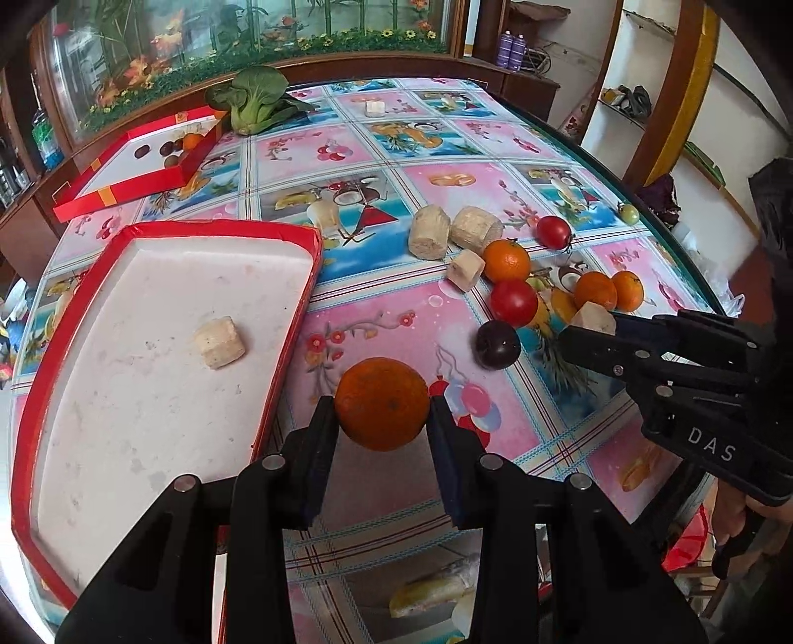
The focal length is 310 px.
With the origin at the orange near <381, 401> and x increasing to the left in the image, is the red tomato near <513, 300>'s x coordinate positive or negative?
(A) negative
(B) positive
A
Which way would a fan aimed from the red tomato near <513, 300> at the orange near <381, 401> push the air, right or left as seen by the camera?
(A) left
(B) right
A
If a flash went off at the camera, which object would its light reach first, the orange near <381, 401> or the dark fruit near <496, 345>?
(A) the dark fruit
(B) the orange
B
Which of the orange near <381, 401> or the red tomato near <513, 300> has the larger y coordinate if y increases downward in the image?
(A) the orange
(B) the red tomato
A
